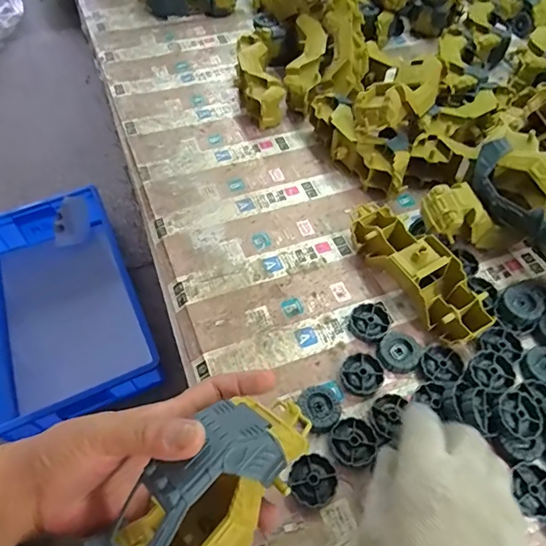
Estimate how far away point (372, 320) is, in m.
0.432
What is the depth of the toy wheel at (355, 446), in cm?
37.3
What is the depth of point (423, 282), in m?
0.429
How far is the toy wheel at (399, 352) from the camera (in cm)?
41.9
